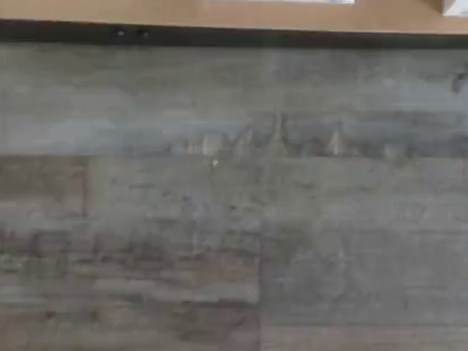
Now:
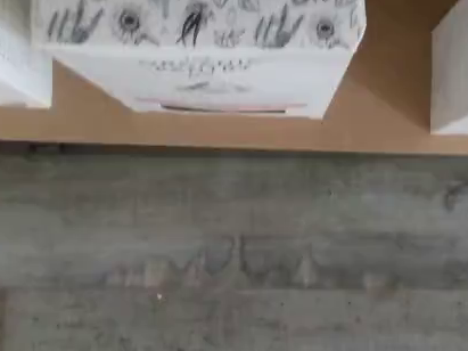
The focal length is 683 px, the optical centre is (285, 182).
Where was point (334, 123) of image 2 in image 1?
[363, 8]
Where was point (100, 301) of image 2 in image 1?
[166, 166]
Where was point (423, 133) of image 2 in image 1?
[436, 16]
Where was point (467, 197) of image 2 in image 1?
out of view
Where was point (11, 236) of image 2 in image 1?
[93, 113]
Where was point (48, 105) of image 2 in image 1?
out of view
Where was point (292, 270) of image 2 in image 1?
[324, 142]
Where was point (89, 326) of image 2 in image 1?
[157, 187]
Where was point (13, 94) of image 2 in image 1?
out of view
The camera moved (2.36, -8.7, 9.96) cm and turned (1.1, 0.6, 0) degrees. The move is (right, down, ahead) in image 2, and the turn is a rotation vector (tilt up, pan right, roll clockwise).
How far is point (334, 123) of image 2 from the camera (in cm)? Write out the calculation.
In image 1: (363, 8)
Lens distortion: small
Corrected for the turn = (363, 8) rotated by (-1.1, -0.6, 0) degrees = (355, 22)
Disparity in y = 22 - 123 = -101 px
Pixels from centre = 22 - 182 = -160 px
Depth = (focal length * move down - pixels from centre * move ahead) / disparity = (683 * (-8.7) - (-160) * 9.96) / (-101) = (-5942.1 - (-1593.6)) / (-101) = -4348.5 / (-101) = 43.1 cm
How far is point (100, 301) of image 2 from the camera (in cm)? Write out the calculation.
In image 1: (166, 166)
Lens distortion: small
Corrected for the turn = (166, 166) rotated by (-1.1, -0.6, 0) degrees = (159, 179)
Disparity in y = 179 - 301 = -122 px
Pixels from centre = 179 - 182 = -3 px
Depth = (focal length * move down - pixels from centre * move ahead) / disparity = (683 * (-8.7) - (-3) * 9.96) / (-122) = (-5942.1 - (-29.88)) / (-122) = -5912.22 / (-122) = 48.5 cm
